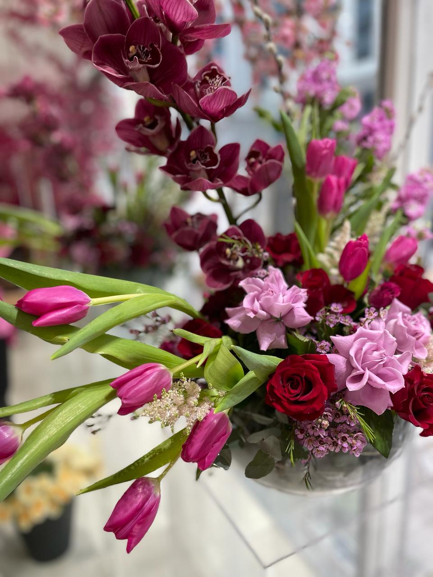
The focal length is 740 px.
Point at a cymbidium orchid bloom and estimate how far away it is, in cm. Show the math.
Position in the image: (208, 95)
Opposite edges: (172, 92), (247, 97)
Apparent span = sqrt((247 - 172)^2 + (97 - 92)^2) = 75 px
Real span ≈ 6.4 cm
Depth = focal length * real span / apparent span = 740 * 6.4 / 75 = 63.1 cm
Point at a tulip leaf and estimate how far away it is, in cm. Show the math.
Position in the image: (144, 463)
Opposite edges: (79, 494), (186, 437)
Apparent span = sqrt((186 - 79)^2 + (494 - 437)^2) = 121 px
Real span ≈ 10.6 cm
Depth = focal length * real span / apparent span = 740 * 10.6 / 121 = 64.8 cm
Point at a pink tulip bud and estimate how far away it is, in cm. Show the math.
Position in the image: (135, 512)
Opposite edges: (119, 539), (152, 479)
Apparent span = sqrt((152 - 119)^2 + (539 - 479)^2) = 68 px
Real span ≈ 5.6 cm
Depth = focal length * real span / apparent span = 740 * 5.6 / 68 = 60.9 cm
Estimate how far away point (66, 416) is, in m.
0.602
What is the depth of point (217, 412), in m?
0.593
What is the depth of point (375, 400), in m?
0.600
